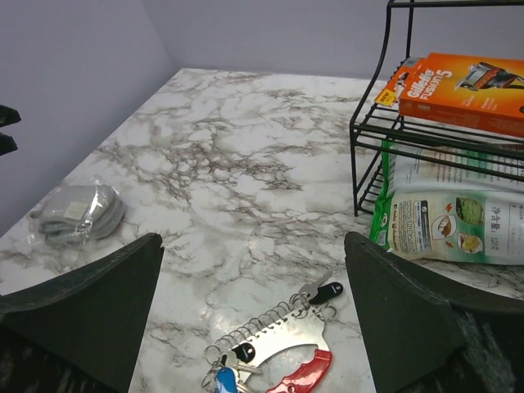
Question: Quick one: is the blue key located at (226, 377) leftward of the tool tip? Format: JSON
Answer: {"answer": true}

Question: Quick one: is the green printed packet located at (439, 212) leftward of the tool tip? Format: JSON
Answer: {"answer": false}

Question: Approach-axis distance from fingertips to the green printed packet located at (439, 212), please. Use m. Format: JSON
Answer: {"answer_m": 0.133}

